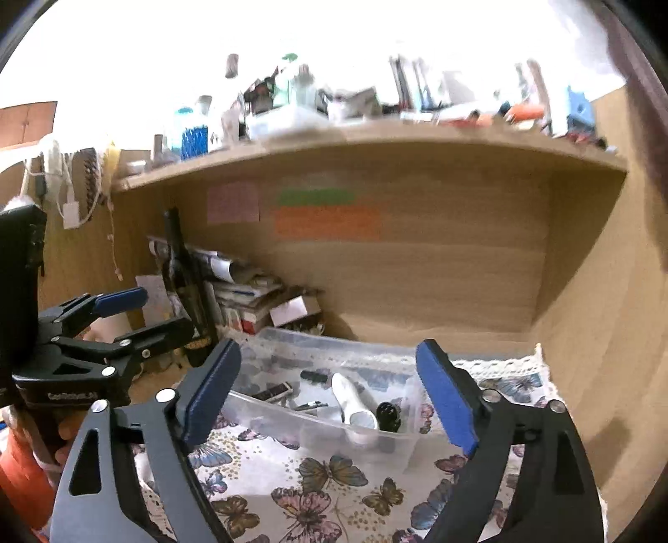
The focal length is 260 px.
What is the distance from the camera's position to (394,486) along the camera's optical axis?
0.204 metres

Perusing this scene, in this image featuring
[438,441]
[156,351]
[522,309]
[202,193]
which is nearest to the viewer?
[156,351]

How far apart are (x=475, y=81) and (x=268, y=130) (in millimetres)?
396

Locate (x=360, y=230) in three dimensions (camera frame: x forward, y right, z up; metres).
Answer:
(0.445, 0.057, 0.081)

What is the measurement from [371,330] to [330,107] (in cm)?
40.0

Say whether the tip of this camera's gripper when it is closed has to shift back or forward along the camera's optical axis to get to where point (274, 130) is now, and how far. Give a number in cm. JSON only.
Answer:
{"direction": "forward", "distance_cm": 7.5}

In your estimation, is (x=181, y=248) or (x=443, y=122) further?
(x=181, y=248)

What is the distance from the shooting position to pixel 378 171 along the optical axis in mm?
401

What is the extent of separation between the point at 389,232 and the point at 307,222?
152 millimetres

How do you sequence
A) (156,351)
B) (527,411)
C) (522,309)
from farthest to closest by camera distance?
(522,309) > (156,351) > (527,411)

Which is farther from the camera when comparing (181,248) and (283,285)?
(283,285)

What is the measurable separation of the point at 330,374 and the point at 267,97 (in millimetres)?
483

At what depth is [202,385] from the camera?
77 mm

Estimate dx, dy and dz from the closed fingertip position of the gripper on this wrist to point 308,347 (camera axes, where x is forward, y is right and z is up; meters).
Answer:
(0.293, -0.033, -0.082)

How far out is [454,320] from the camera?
1.424 ft

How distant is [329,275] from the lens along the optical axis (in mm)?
490

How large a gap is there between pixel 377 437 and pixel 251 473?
153mm

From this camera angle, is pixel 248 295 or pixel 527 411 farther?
pixel 248 295

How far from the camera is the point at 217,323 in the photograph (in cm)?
44.8

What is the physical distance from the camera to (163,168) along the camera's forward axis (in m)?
0.279

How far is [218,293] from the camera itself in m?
0.434

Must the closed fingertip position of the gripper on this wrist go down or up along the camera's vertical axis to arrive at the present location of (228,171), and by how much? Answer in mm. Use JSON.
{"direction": "up", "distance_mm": 190}

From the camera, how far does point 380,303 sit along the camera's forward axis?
474 mm

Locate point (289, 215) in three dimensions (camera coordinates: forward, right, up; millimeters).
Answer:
(479, -72, 118)

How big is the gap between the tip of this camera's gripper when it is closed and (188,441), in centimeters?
8.5

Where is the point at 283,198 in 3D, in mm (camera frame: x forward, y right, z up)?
(472, -84, 150)

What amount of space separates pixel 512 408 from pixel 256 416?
0.281m
